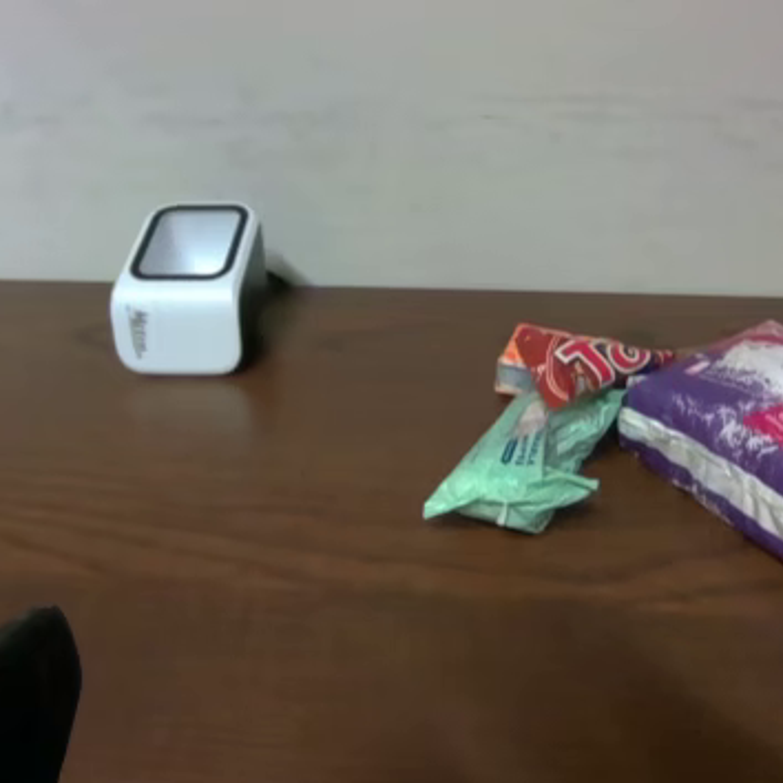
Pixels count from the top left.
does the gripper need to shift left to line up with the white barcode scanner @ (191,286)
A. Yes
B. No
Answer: A.
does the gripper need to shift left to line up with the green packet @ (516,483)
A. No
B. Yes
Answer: A.
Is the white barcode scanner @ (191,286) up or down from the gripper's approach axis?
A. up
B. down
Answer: B.
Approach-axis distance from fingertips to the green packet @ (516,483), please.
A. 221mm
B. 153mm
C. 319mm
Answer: A.
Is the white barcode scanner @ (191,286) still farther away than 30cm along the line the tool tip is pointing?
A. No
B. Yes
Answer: B.
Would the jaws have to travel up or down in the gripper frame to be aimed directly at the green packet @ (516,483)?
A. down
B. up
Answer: A.
